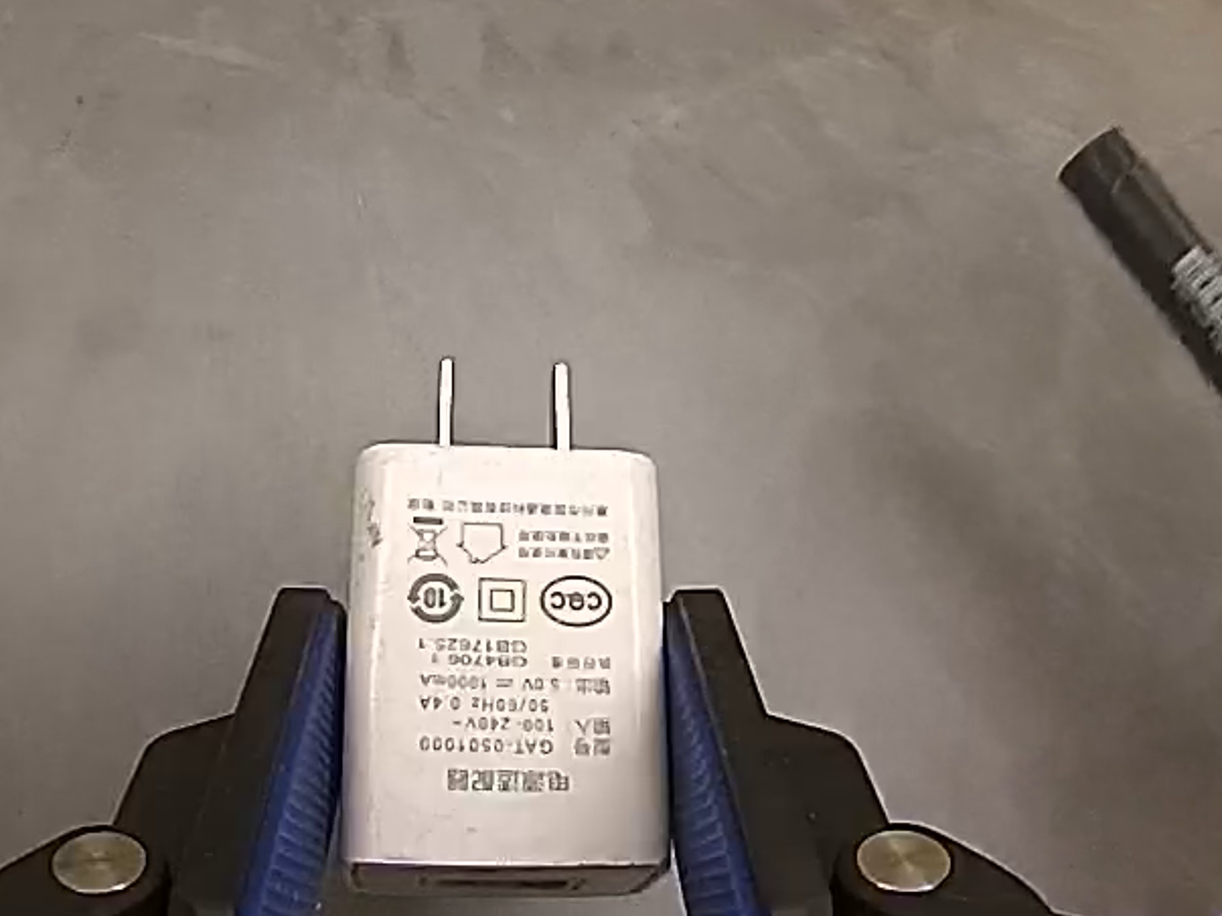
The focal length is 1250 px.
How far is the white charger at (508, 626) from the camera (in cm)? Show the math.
True span ≈ 2.9 cm
Edges: (351, 626), (661, 626)
Apparent span = 661 - 351 = 310 px
Distance from the camera = focal length · true span / apparent span = 1250 · 2.9 / 310 = 11.7 cm
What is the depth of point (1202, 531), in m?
0.214
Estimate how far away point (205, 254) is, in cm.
19.9
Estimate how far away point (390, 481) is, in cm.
11.9
